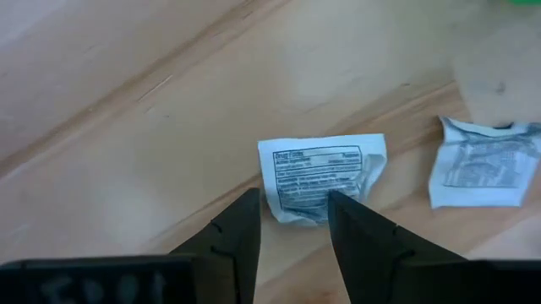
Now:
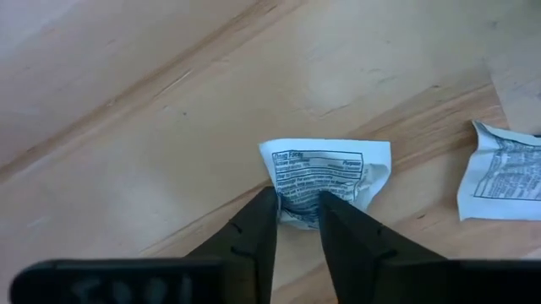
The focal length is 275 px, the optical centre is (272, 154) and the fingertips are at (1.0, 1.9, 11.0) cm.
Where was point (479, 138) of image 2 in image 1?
[446, 132]
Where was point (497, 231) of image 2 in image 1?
[466, 217]
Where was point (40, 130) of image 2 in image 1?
[20, 136]
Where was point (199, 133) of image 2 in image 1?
[184, 134]
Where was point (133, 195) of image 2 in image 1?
[119, 197]
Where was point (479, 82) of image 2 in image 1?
[444, 80]
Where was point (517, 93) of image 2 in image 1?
[479, 89]
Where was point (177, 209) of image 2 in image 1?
[165, 210]
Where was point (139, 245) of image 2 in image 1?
[126, 246]
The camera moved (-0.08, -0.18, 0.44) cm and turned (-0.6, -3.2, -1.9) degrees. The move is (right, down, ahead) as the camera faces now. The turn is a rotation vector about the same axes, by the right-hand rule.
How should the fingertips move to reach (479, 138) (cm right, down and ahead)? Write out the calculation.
Match in image 1: (446, 132)
Lens distortion: small
Without the rotation = (446, 132) rotated by (0.6, 3.2, 1.9) degrees = (469, 134)
Disparity in x = 469 - 479 = -10 px
Pixels from centre = 469 - 272 = 197 px
Depth = (focal length × move right - pixels from centre × move ahead) / disparity = (275 × (-0.08) - 197 × 0.44) / (-10) = (-22 - 86.68) / (-10) = -108.68 / (-10) = 10.9 cm
Right of the camera = (x - centre x) × depth / focal length = (479 - 272) × 10.9 / 275 = 8.2 cm
Down from the camera = (y - centre y) × depth / focal length = (138 - 154) × 10.9 / 275 = -0.6 cm
From the fingertips = (right, down, depth) - fingertips = (8.2, -0.6, 10.9) - (1.0, 1.9, 11.0) = (7.2, -2.5, -0.1) cm
If I closed now, would that point be between the fingertips? no
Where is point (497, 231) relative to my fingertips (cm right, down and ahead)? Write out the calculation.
Match in image 1: (466, 217)
Lens distortion: small
Without the rotation = (466, 217) rotated by (0.6, 3.2, 1.9) degrees = (487, 223)
Disparity in x = 487 - 497 = -10 px
Pixels from centre = 487 - 272 = 215 px
Depth = (focal length × move right - pixels from centre × move ahead) / disparity = (275 × (-0.08) - 215 × 0.44) / (-10) = (-22 - 94.6) / (-10) = -116.6 / (-10) = 11.7 cm
Right of the camera = (x - centre x) × depth / focal length = (497 - 272) × 11.7 / 275 = 9.6 cm
Down from the camera = (y - centre y) × depth / focal length = (231 - 154) × 11.7 / 275 = 3.3 cm
From the fingertips = (right, down, depth) - fingertips = (9.6, 3.3, 11.7) - (1.0, 1.9, 11.0) = (8.6, 1.4, 0.7) cm
If I closed now, would that point be between the fingertips? no
